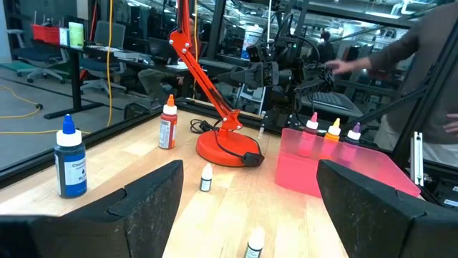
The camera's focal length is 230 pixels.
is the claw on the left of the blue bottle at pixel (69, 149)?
no
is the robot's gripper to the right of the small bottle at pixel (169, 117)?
yes
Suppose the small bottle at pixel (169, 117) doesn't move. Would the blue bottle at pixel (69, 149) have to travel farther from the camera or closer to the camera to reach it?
farther
